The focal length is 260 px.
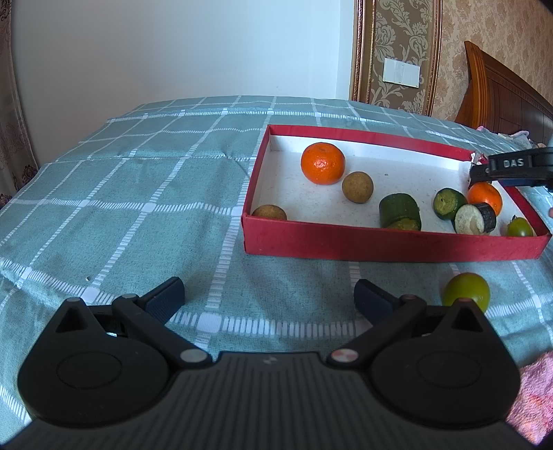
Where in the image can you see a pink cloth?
[532,398]

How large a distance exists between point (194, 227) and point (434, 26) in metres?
1.110

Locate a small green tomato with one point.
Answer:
(519, 227)

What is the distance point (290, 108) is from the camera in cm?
50.5

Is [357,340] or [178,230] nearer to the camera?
[357,340]

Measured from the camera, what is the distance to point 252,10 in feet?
2.042

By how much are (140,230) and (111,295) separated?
0.069 metres

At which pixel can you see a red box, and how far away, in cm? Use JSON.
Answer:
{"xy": [380, 244], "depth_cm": 15.9}

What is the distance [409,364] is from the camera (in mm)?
51

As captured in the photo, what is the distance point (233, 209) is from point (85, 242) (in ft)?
0.454

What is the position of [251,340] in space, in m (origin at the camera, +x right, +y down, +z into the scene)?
(-0.010, 0.066, 0.128)

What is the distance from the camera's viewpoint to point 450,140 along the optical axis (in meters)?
0.427

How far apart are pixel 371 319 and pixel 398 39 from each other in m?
0.963

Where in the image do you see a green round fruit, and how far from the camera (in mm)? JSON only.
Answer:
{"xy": [467, 291], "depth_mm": 117}

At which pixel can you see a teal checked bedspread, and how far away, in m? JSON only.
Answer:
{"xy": [138, 207], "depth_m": 0.223}

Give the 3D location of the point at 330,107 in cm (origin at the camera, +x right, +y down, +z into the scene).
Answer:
(13.4, -24.8, 52.5)

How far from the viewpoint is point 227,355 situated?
0.060 metres

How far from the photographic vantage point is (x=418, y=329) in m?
0.083

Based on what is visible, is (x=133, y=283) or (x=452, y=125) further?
(x=452, y=125)

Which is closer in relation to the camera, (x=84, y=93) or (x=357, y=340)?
(x=357, y=340)

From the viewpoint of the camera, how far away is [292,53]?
735 mm

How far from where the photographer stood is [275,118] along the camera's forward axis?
0.438 m
